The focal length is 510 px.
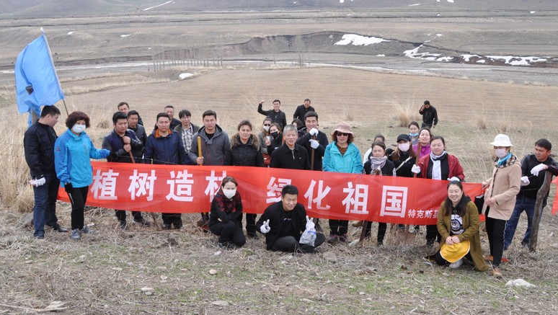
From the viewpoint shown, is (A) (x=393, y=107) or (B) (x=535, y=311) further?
(A) (x=393, y=107)

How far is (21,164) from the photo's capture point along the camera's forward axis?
28.7ft

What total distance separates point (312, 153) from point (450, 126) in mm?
10401

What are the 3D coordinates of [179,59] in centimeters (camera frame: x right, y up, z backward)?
(-1090, 1078, -5610)

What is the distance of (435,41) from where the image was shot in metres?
61.6

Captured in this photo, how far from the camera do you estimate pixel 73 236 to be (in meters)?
6.49

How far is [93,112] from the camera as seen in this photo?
678 inches

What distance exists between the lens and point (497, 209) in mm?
6194

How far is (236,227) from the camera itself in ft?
21.2

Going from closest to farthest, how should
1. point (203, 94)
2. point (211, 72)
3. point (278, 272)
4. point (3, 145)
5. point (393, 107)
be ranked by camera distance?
point (278, 272) → point (3, 145) → point (393, 107) → point (203, 94) → point (211, 72)

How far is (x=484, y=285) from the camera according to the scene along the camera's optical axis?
5678 mm

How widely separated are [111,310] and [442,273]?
3.73 metres

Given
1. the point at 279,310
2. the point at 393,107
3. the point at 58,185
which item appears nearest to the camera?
the point at 279,310

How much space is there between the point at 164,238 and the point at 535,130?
44.2 ft

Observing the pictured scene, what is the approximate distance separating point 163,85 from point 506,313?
1039 inches

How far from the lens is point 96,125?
50.4 ft

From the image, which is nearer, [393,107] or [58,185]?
[58,185]

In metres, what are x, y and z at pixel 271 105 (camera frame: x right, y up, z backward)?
(-0.31, 2.11, -20.81)

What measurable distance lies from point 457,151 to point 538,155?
6168 mm

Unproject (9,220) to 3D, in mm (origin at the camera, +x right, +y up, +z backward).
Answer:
(-3840, -892, -7230)

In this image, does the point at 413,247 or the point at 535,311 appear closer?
the point at 535,311

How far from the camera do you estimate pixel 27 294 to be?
15.7ft

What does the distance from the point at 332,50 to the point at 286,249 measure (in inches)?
2348
